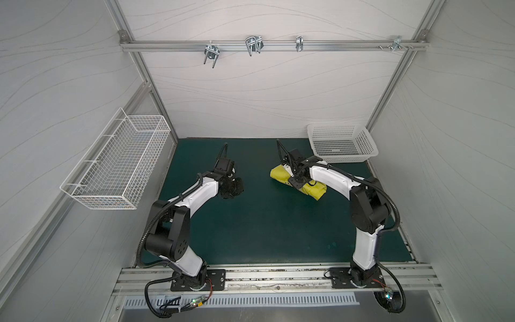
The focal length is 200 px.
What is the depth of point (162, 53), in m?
0.854
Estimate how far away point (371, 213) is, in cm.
51.2
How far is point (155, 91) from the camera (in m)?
0.980
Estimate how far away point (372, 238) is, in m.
0.559
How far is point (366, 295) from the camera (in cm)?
72.5
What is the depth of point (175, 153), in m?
1.175
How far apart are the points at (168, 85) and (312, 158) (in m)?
0.780
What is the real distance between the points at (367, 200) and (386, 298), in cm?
46.5
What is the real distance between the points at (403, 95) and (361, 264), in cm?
77.6
